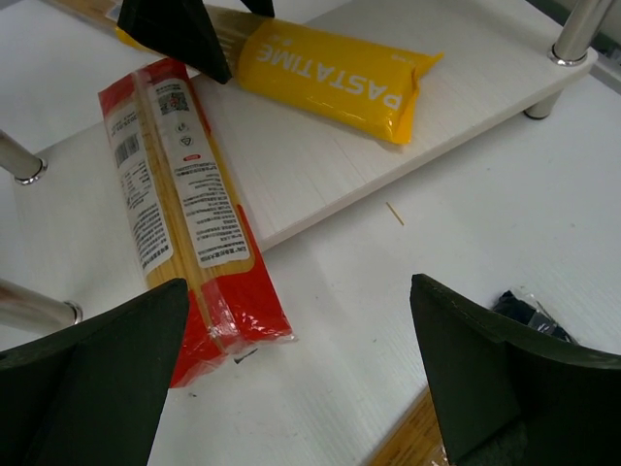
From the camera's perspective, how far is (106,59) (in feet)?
1.667

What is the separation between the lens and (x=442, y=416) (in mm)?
114

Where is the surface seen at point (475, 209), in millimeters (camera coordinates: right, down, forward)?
(147, -24, 343)

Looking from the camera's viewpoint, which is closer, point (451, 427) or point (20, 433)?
point (20, 433)

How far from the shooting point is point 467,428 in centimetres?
9.6

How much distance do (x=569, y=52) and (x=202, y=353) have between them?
1.172ft

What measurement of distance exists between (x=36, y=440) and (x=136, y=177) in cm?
25.5

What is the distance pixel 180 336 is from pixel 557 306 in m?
0.289

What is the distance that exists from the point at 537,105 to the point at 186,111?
0.320 meters

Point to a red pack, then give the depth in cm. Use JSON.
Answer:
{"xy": [179, 204], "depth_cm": 27.4}

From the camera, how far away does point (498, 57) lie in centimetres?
32.6

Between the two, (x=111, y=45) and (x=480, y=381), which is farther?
(x=111, y=45)

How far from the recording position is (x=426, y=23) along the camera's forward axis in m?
0.357

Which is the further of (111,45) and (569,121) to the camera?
(111,45)

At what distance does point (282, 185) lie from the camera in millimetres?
302

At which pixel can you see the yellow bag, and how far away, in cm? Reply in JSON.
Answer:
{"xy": [330, 73], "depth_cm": 30.9}

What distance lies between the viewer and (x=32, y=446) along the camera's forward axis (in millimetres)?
67

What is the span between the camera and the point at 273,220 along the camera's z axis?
0.289 meters

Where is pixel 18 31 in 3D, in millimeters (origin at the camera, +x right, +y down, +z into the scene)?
(-433, -301, 561)
